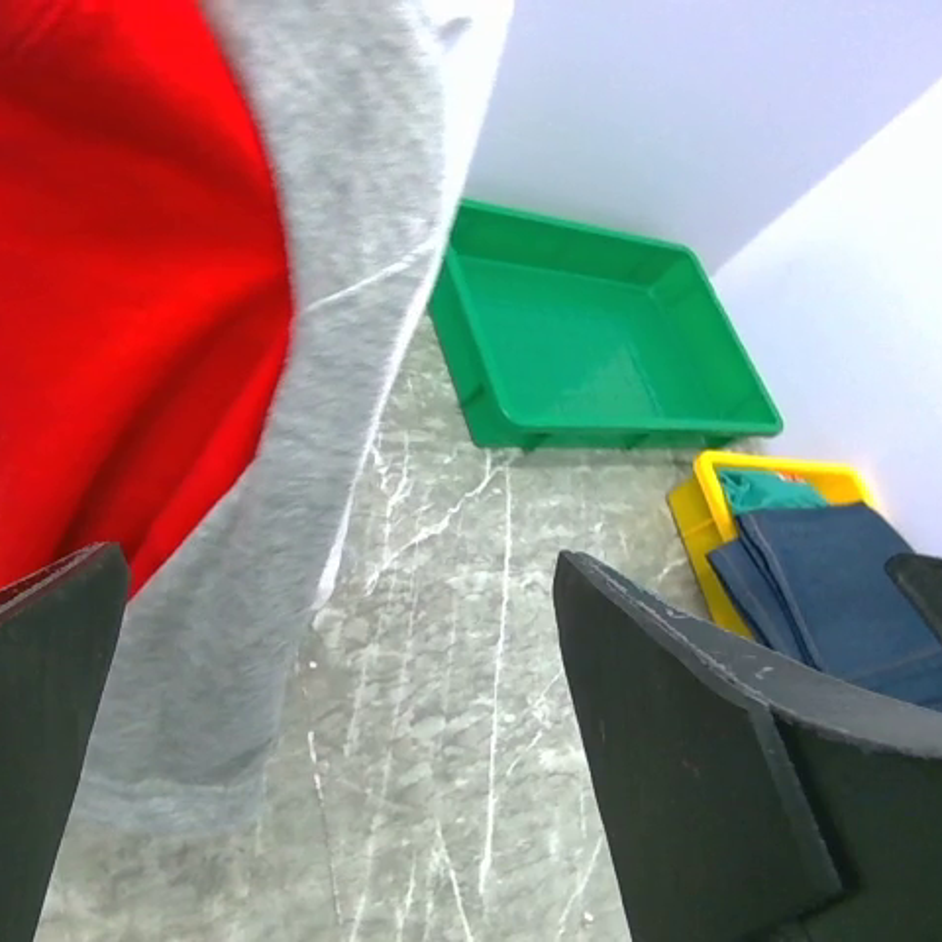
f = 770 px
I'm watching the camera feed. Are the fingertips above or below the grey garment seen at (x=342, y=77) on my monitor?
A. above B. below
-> B.
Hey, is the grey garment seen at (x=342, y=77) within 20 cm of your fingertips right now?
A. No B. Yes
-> B.
